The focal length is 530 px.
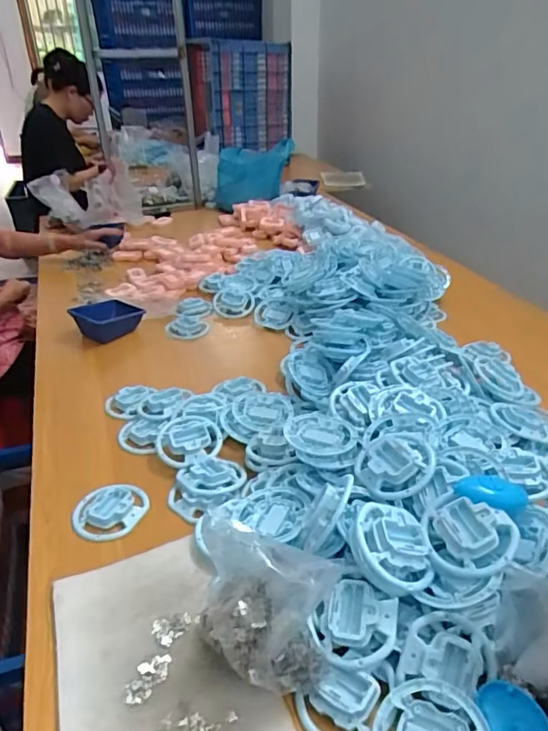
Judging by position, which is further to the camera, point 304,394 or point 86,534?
point 304,394

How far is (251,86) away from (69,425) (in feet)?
6.799

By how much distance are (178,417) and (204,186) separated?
1.416 m

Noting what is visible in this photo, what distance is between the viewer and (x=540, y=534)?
0.585 metres

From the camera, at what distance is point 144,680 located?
54.8cm

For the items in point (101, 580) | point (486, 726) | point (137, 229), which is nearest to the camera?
point (486, 726)

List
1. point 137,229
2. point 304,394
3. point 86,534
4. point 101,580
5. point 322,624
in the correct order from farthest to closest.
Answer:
point 137,229
point 304,394
point 86,534
point 101,580
point 322,624

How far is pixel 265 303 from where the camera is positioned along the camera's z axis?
4.160ft

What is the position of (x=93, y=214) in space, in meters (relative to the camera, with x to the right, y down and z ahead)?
(-0.590, -0.496, 1.748)

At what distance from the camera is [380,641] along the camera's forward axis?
0.539 m

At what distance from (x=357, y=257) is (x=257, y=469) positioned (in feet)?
2.308

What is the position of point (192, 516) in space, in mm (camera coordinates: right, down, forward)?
(-116, 214, 748)

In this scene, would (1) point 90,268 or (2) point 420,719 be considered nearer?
(2) point 420,719

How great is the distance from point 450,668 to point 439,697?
0.027 metres

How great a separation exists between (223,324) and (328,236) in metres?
0.450

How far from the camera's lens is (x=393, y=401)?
767mm

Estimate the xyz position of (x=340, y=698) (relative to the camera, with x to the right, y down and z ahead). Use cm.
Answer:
(6.5, 32.6, 51.3)

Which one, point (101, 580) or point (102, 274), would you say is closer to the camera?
point (101, 580)

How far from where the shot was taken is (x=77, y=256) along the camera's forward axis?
160.6 centimetres

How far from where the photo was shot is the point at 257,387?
965mm

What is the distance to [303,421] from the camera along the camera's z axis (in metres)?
0.794

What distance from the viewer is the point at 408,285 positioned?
46.76 inches

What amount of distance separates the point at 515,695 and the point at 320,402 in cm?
49.1
